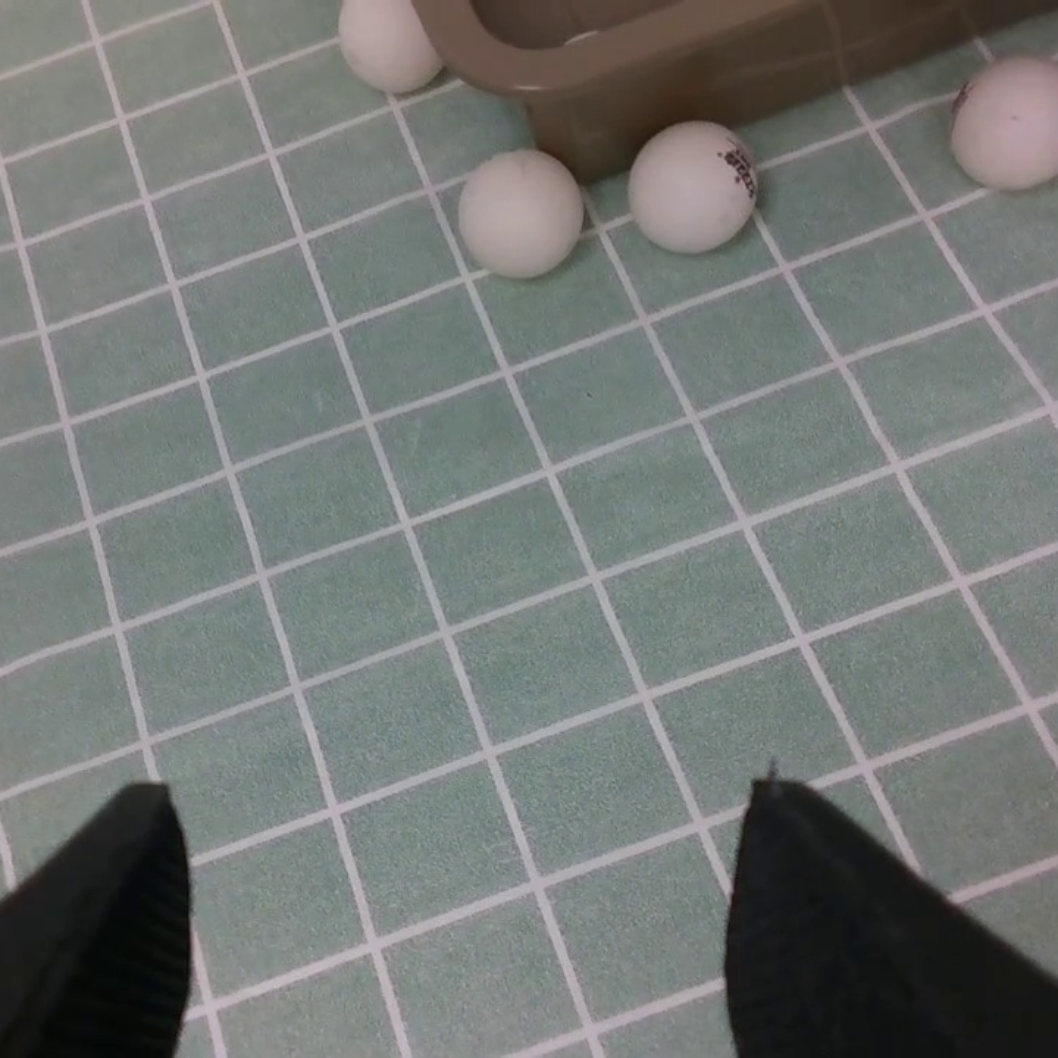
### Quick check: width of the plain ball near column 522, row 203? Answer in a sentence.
Measured across, the plain ball near column 522, row 203 comes to 3.9 centimeters.

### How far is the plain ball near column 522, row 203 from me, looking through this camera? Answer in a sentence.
Along the camera's viewing axis, the plain ball near column 522, row 203 is 40.7 centimeters out.

